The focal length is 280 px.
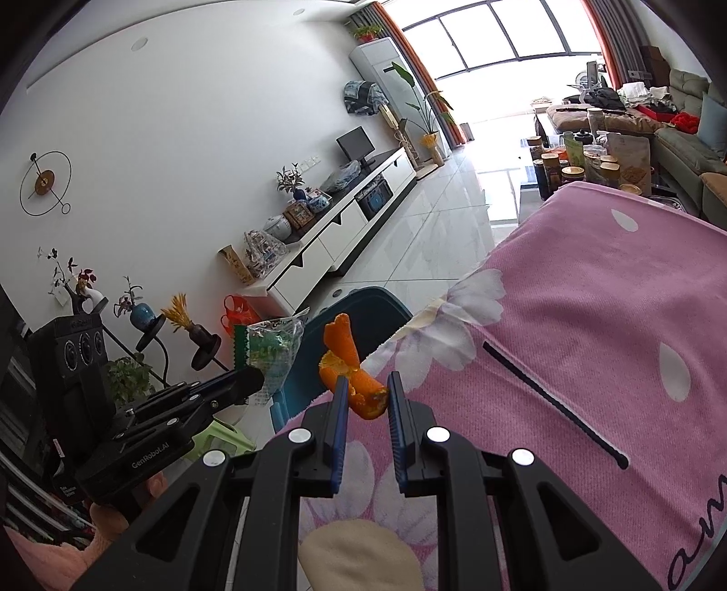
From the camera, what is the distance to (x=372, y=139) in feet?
8.152

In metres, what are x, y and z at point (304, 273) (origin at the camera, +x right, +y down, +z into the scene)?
(-0.370, -0.249, 1.632)

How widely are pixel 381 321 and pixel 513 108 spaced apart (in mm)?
4444

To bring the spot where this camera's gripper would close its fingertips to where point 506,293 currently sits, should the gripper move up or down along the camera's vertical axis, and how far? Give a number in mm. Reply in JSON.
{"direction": "up", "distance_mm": 52}

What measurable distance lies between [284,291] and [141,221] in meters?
0.995

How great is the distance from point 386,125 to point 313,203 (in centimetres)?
166.8

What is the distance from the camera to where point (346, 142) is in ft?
7.022

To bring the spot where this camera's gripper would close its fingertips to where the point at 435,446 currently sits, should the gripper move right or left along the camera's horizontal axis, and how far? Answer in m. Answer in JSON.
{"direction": "right", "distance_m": 0.018}

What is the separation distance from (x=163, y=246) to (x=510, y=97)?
4.533 metres

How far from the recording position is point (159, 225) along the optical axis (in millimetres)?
1227

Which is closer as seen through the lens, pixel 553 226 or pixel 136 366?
pixel 553 226

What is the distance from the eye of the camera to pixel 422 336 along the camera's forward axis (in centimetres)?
19.9

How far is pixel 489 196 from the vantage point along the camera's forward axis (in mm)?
1756

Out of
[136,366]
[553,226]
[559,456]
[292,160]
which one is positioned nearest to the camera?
[559,456]

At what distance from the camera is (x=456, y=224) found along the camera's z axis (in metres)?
1.679

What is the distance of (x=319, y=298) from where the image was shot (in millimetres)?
1793

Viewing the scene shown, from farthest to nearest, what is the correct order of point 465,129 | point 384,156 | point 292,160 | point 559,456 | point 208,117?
1. point 465,129
2. point 384,156
3. point 292,160
4. point 208,117
5. point 559,456

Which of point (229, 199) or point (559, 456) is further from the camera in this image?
point (229, 199)

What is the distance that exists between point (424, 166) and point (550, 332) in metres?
3.046

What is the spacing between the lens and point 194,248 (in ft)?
4.612

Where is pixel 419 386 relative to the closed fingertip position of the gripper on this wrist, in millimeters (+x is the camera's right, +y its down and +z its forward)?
(32, 9, 42)

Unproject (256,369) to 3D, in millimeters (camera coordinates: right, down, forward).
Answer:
(-70, 35, 167)

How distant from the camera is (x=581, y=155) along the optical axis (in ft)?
1.958

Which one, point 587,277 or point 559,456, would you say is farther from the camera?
point 587,277

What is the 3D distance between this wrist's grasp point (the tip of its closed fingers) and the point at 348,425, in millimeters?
60

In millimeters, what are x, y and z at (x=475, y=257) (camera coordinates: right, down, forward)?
(571, -302, 1367)

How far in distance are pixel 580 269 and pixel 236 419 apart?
5.332ft
